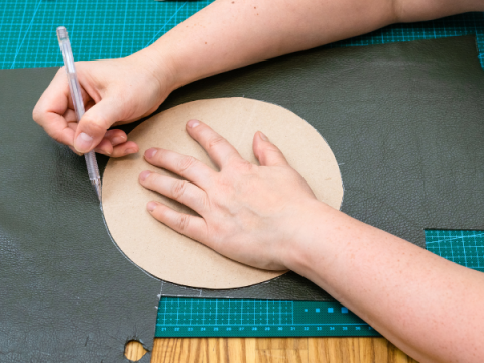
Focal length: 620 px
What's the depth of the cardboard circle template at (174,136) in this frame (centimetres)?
About 52.3 centimetres from the camera.
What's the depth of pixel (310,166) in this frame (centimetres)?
About 51.1 centimetres from the camera.
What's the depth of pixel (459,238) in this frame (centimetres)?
About 50.0 centimetres from the camera.
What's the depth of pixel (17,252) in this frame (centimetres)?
About 48.9 centimetres from the camera.
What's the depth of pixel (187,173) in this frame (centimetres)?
About 49.0 centimetres from the camera.
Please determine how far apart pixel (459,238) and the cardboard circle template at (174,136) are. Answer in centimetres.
It comes to 24.6 centimetres.
